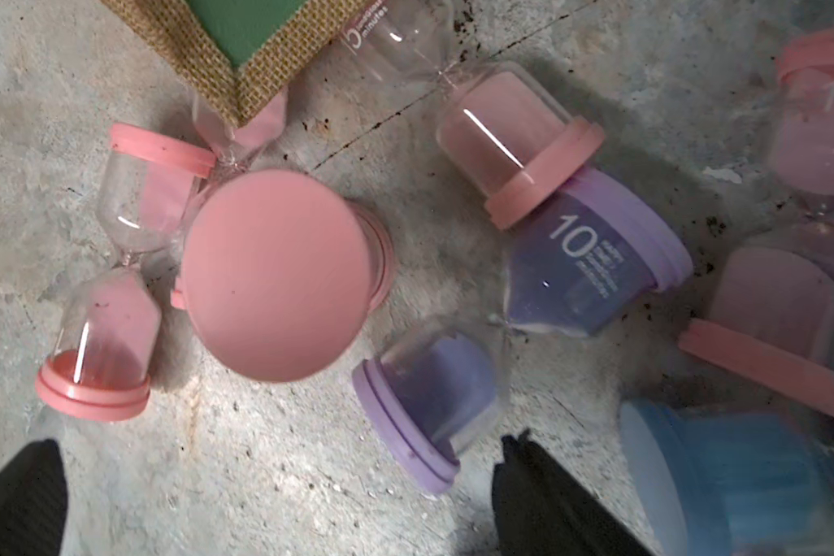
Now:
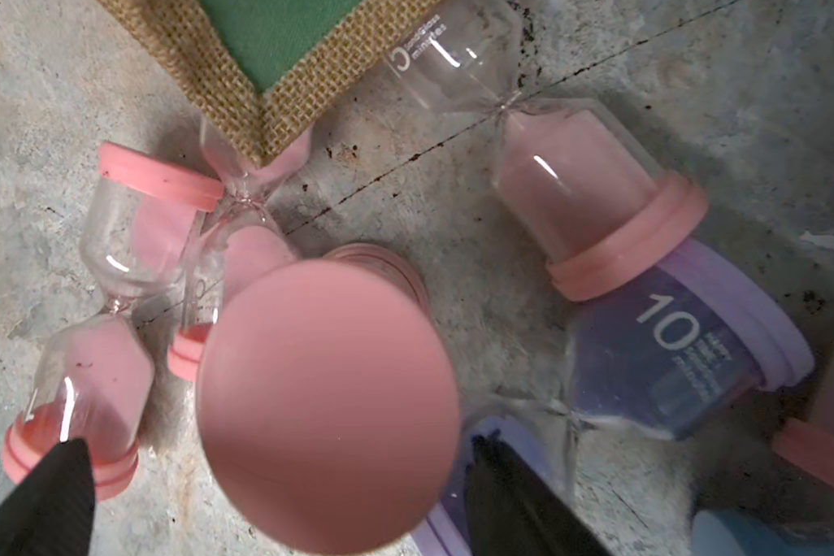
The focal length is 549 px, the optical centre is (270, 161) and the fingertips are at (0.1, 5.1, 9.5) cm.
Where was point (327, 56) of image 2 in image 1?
[289, 36]
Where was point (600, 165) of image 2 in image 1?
[518, 112]
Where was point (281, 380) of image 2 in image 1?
[242, 263]
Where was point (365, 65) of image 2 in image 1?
[321, 42]
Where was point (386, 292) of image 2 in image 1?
[326, 193]
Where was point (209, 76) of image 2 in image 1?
[192, 54]
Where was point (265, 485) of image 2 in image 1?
[234, 340]
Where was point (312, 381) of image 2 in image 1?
[265, 254]
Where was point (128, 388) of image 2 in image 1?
[139, 326]
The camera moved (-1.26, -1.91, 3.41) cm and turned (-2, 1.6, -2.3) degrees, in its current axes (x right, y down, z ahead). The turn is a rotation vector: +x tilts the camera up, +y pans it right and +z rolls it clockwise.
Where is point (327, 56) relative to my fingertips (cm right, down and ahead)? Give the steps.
Same point in image 1: (289, 36)
Lens distortion: small
With the camera's turn undone = (289, 36) rotated by (2, -1.6, 2.3) degrees = (279, 16)
Disparity in x = 279 - 327 = -48 px
Pixels from centre = 279 - 270 = 9 px
Depth = (focal length * move right - pixels from centre * move ahead) / disparity = (549 * (-1.26) - 9 * 3.41) / (-48) = (-691.74 - 30.69) / (-48) = -722.43 / (-48) = 15.1 cm
Right of the camera ~ 1.6 cm
Down from the camera ~ -2.7 cm
Offset = (right, down, depth) - fingertips = (1.6, -2.7, 15.1) - (0.1, 5.1, 9.5) = (1.5, -7.8, 5.6) cm
Is that point where the fingertips would close? no
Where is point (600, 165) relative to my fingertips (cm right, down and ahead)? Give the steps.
Same point in image 1: (518, 112)
Lens distortion: small
With the camera's turn undone = (518, 112) rotated by (2, -1.6, 2.3) degrees = (503, 103)
Disparity in x = 503 - 600 = -97 px
Pixels from centre = 503 - 270 = 233 px
Depth = (focal length * move right - pixels from centre * move ahead) / disparity = (549 * (-1.26) - 233 * 3.41) / (-97) = (-691.74 - 794.53) / (-97) = -1486.27 / (-97) = 15.3 cm
Right of the camera = (x - centre x) * depth / focal length = (600 - 270) * 15.3 / 549 = 9.2 cm
Down from the camera = (y - centre y) * depth / focal length = (165 - 161) * 15.3 / 549 = 0.1 cm
Offset = (right, down, depth) - fingertips = (9.2, 0.1, 15.3) - (0.1, 5.1, 9.5) = (9.1, -5.0, 5.8) cm
Is that point where the fingertips would close? no
